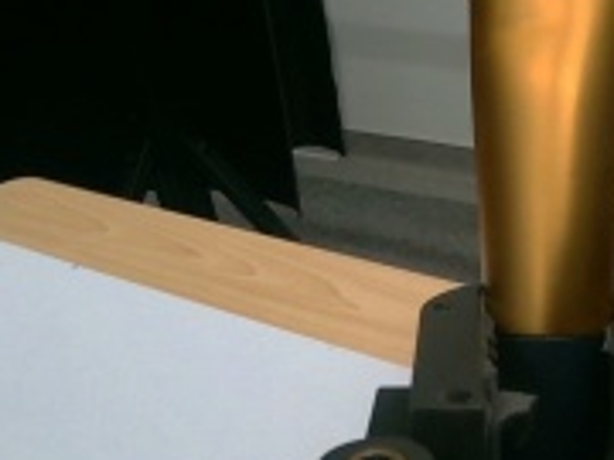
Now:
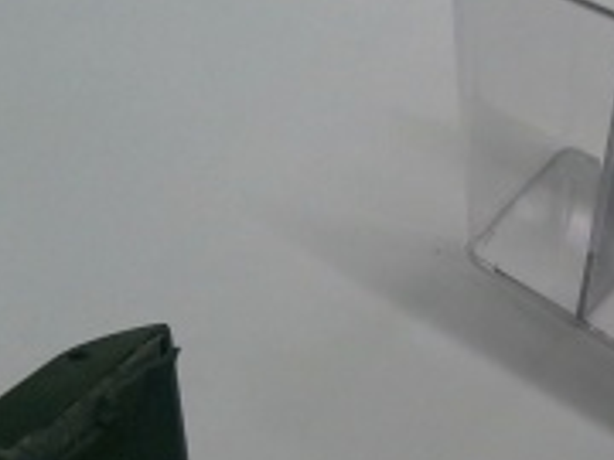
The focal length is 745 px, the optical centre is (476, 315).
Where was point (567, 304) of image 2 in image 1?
out of view
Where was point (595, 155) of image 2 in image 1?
out of view
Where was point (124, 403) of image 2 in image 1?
on the gripper
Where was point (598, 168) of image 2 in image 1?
out of view
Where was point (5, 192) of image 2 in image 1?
out of view
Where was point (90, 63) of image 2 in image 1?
out of view
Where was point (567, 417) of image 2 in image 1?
out of view
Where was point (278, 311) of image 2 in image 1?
out of view
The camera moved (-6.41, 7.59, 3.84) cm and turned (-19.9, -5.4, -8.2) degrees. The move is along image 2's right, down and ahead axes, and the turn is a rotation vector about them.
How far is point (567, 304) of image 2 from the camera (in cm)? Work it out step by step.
Match in image 1: out of view, so can't triangulate
Depth by eye ≈ 20.9 cm
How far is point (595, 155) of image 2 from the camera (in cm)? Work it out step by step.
Match in image 1: out of view, so can't triangulate
Depth by eye ≈ 15.5 cm
